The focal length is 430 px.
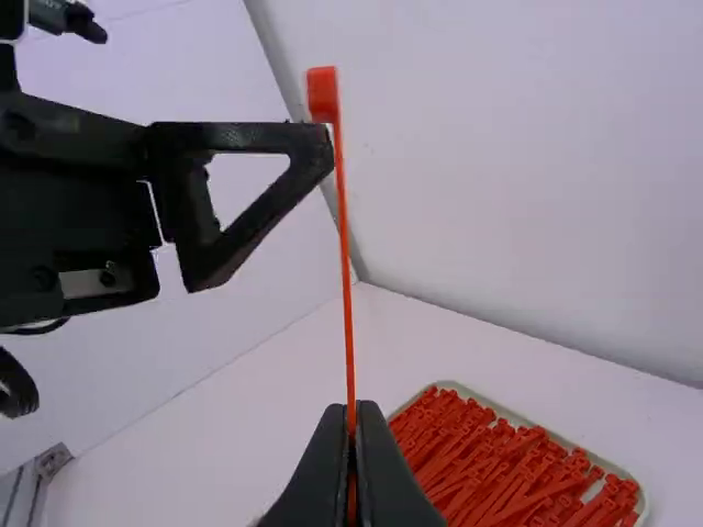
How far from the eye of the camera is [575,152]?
432mm

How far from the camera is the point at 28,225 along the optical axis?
12.6 cm

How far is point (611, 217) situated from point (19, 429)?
2.901 ft

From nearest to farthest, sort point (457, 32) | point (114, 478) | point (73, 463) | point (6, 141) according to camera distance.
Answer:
point (6, 141) < point (457, 32) < point (114, 478) < point (73, 463)

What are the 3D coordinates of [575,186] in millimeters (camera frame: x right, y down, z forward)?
(233, -87, 450)

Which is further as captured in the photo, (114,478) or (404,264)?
(404,264)

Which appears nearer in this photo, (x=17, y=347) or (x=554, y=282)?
(x=554, y=282)

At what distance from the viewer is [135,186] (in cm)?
16.4

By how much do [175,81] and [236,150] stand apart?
2.286 feet

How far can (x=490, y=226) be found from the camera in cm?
57.9

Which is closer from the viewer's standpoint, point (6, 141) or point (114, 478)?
point (6, 141)

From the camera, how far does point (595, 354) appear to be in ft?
1.74

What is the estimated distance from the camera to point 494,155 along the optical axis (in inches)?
20.37

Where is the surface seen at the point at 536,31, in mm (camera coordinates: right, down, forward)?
(175, -227, 407)

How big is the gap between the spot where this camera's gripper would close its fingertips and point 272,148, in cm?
8.9

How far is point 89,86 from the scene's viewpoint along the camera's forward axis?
0.67 m

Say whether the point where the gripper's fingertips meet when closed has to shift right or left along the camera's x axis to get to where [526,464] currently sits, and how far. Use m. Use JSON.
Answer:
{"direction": "right", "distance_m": 0.158}

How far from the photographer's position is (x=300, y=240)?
87.8 cm

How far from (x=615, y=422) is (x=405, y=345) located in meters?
0.31

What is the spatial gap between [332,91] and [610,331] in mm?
525

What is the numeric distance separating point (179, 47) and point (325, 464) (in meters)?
0.82

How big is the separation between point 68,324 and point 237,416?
1.036ft

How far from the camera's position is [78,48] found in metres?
0.66

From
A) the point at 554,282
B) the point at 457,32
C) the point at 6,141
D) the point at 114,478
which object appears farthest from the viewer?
the point at 114,478

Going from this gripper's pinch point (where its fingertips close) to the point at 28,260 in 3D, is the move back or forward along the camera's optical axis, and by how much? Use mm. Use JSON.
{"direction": "forward", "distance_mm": 26}

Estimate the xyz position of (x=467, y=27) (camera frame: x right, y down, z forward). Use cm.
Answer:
(12.5, -26.3, 46.6)

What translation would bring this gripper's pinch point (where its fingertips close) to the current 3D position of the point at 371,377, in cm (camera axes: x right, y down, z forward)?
(2.7, 12.4, 53.4)
